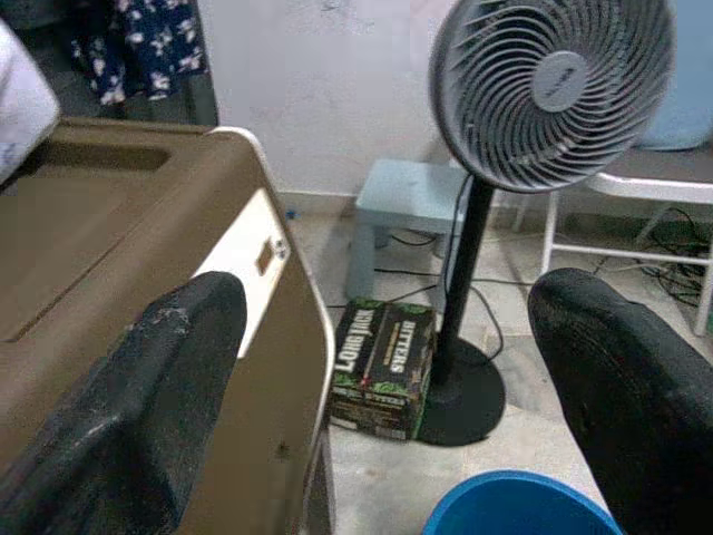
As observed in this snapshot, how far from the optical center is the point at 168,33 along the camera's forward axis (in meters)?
0.928

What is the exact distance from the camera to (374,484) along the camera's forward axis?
2.699 ft

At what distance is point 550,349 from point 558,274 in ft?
0.052

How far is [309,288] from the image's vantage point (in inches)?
13.42

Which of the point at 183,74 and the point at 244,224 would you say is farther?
the point at 183,74

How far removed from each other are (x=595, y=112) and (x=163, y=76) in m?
0.704

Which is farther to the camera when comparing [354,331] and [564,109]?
[354,331]

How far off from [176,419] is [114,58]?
917mm

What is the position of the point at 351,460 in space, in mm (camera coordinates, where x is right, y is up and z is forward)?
(-13, -364, 855)

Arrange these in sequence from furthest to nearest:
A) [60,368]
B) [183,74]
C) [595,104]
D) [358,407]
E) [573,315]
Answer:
[183,74] → [358,407] → [595,104] → [60,368] → [573,315]

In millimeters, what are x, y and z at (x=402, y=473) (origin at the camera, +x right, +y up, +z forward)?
(82, -381, 838)

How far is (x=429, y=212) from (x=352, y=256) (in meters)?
0.223

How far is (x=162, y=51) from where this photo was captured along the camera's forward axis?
801 mm

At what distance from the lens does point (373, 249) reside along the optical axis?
1.113 m

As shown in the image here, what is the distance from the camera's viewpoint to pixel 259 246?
0.895 feet

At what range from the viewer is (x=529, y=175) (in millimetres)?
541

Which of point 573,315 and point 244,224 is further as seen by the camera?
point 244,224

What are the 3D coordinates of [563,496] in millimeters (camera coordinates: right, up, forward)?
(258, -289, 569)

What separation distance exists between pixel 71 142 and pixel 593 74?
1.627 feet

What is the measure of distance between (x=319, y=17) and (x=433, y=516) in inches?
45.25

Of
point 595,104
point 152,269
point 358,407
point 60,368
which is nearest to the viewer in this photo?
point 60,368

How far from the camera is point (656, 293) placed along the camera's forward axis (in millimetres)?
1239

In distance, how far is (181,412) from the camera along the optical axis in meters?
0.069
